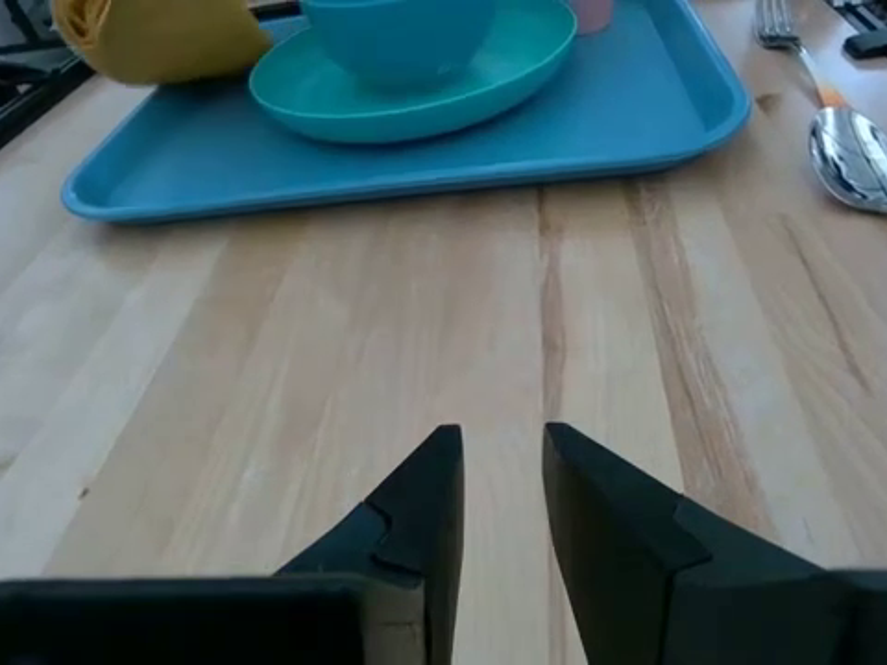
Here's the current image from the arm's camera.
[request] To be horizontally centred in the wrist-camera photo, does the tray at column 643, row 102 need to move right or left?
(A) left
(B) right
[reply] A
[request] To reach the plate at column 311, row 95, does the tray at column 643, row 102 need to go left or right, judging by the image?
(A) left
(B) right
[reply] A
